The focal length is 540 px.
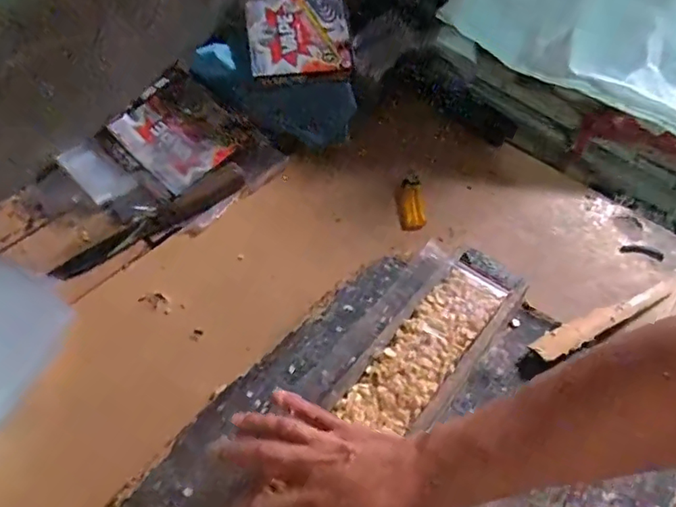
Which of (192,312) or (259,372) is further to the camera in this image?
(192,312)

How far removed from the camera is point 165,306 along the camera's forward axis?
1.957 ft

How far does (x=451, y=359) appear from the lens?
20.44 inches

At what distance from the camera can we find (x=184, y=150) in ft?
2.326

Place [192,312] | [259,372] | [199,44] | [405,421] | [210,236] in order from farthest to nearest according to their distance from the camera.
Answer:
[199,44], [210,236], [192,312], [259,372], [405,421]

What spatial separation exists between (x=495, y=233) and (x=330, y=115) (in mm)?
274

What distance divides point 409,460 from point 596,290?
15.88 inches

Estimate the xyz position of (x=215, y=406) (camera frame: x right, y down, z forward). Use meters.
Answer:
(-0.117, 0.146, 0.514)

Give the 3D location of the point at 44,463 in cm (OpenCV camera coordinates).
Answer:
(-25.4, 18.1, 46.5)

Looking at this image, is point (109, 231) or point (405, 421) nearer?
point (405, 421)

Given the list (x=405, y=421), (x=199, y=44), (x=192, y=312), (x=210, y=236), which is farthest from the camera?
(x=199, y=44)

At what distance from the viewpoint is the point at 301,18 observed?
0.742 meters

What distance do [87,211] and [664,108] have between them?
0.774m

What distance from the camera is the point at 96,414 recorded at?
498 mm

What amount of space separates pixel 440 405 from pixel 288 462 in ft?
0.530

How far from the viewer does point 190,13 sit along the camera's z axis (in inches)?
28.29

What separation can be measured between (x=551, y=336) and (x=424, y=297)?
143 millimetres

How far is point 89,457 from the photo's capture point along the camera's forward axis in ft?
1.557

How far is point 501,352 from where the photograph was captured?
56.5cm

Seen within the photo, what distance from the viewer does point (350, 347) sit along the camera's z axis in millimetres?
563

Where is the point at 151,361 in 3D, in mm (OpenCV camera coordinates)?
(-190, 110, 549)

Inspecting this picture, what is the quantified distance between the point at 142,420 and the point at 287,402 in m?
0.163

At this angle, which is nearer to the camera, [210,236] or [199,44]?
[210,236]
